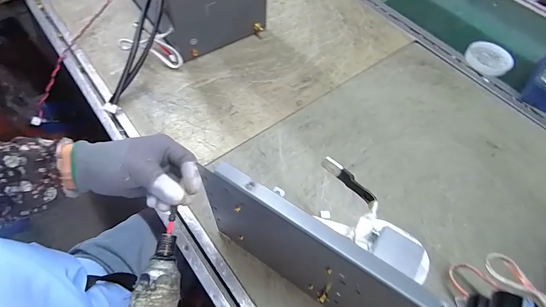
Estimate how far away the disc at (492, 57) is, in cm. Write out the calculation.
Edges: (464, 58), (513, 58)
True span ≈ 10.3 cm
Span in pixels = 513 − 464 = 49 px
Focal length ≈ 300 px
Depth = focal length × true span ÷ span in pixels = 300 × 10.3 ÷ 49 = 63.1 cm
